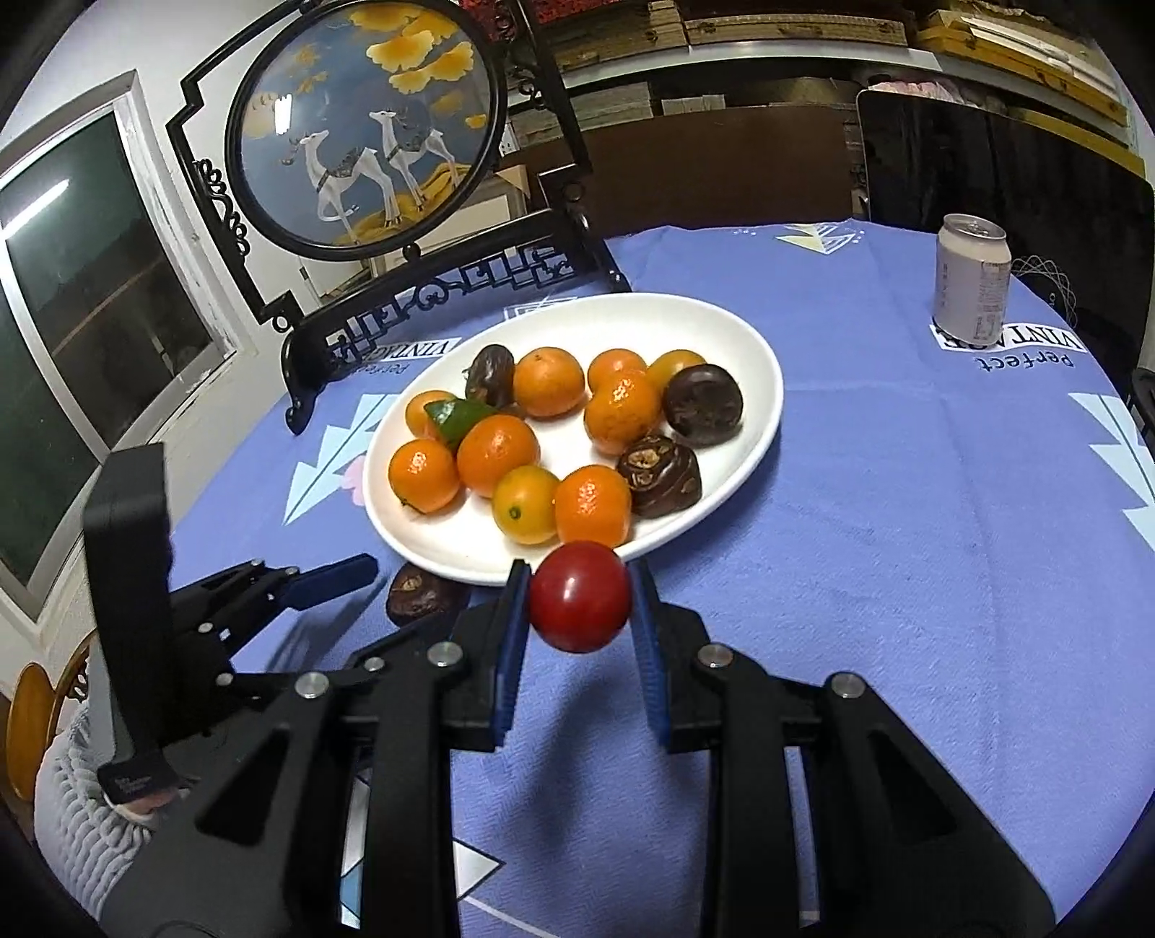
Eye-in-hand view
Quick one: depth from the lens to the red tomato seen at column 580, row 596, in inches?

4.1 inches

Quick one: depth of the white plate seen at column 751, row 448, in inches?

7.3 inches

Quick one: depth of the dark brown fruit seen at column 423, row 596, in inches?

7.6 inches

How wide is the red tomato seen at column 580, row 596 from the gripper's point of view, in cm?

2.6 centimeters

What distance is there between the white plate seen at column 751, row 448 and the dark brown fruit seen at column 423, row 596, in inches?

6.5 inches

